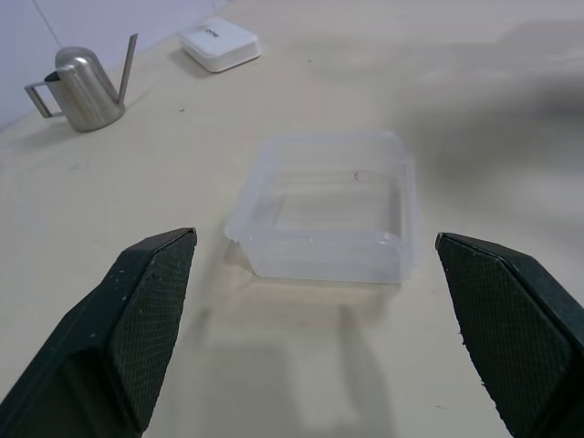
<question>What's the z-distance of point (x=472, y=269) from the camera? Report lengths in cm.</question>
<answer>about 8.4 centimeters</answer>
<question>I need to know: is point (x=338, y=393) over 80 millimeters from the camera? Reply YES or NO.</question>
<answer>YES</answer>
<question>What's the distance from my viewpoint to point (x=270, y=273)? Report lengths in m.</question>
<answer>about 0.228 meters</answer>
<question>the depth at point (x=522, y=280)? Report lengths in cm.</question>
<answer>about 6.9 centimeters</answer>
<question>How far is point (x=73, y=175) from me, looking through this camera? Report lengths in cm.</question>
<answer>about 37.4 centimeters</answer>
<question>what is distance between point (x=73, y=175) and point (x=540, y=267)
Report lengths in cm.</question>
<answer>about 41.6 centimeters</answer>
